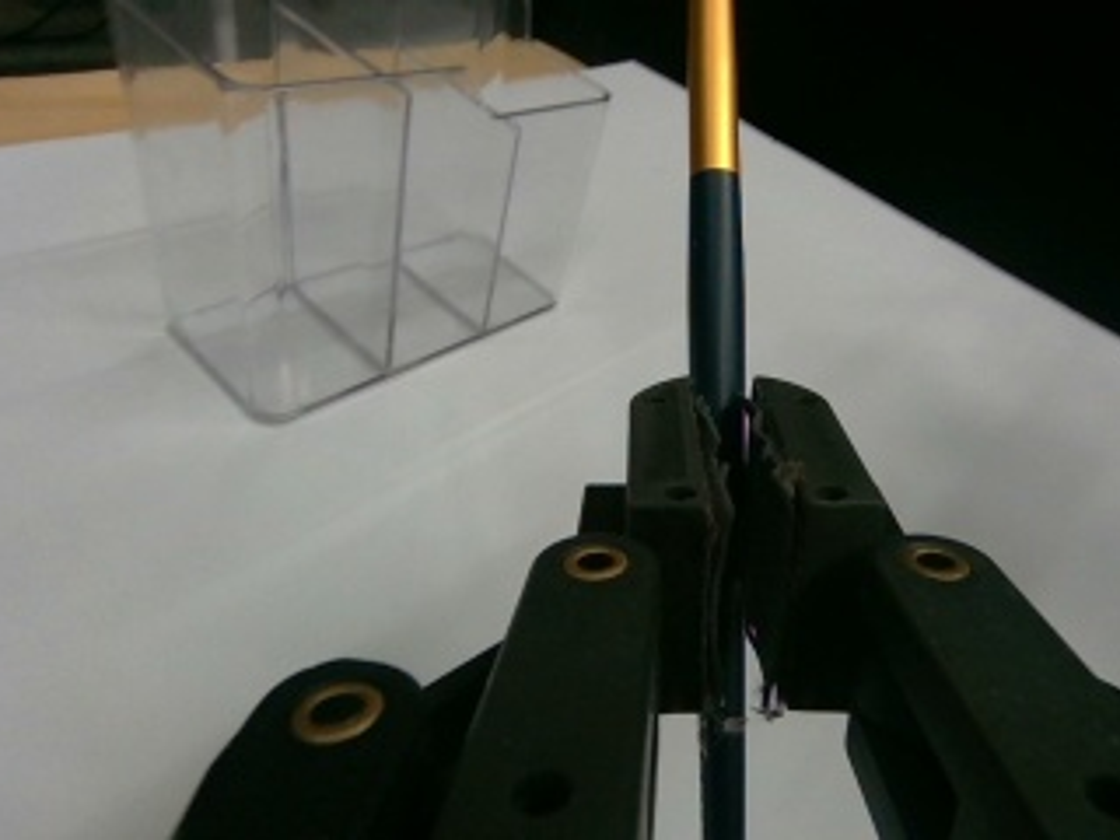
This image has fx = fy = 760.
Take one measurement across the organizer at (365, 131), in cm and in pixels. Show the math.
True size ≈ 13.1 cm
Opposite edges: (148, 210), (579, 210)
Size in the image = 579 - 148 = 431 px
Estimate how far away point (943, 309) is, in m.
0.397
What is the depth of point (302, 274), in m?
0.201
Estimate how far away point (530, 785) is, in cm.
4.8
